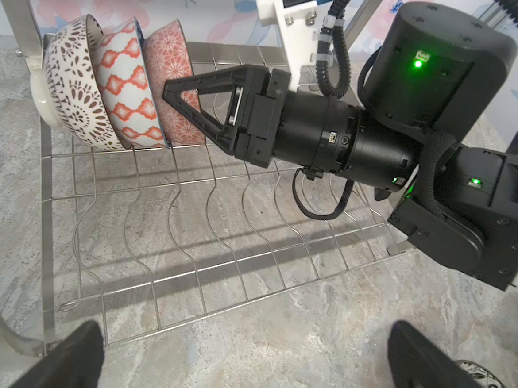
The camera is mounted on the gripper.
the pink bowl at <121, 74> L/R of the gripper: left
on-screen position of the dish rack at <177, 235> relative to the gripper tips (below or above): above
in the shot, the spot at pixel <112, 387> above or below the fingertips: below
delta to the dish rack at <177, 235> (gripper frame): left 7.3 cm / down 11.5 cm / forward 19.1 cm
